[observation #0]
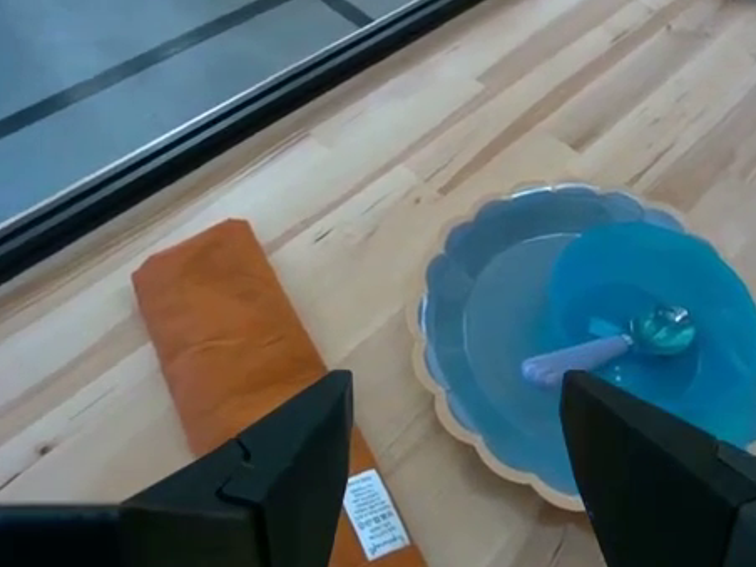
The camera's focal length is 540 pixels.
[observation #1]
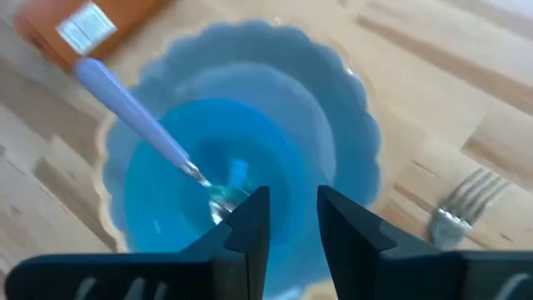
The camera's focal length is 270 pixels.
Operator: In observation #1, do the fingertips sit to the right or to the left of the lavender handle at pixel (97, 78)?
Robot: Right.
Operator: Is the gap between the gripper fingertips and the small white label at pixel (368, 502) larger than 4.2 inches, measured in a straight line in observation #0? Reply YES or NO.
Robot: YES.
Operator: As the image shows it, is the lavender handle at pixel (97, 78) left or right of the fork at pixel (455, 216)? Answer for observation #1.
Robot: Left.
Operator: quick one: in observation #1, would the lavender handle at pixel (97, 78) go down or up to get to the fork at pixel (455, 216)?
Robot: Down.
